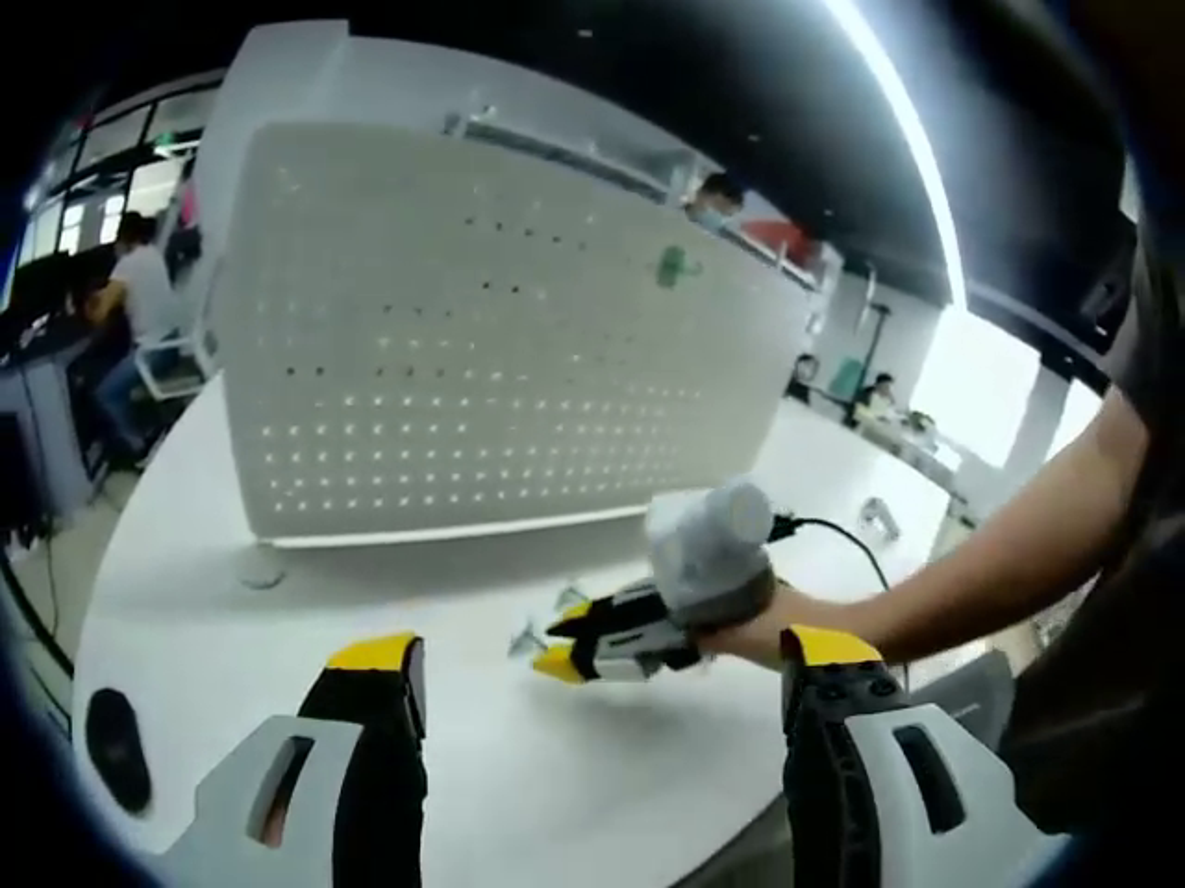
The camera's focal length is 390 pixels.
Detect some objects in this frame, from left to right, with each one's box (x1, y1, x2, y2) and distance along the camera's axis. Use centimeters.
1. white pegboard: [215, 124, 807, 540], 27.8 cm
2. small metal part: [507, 620, 548, 659], 30.7 cm
3. small metal part: [859, 498, 902, 542], 72.6 cm

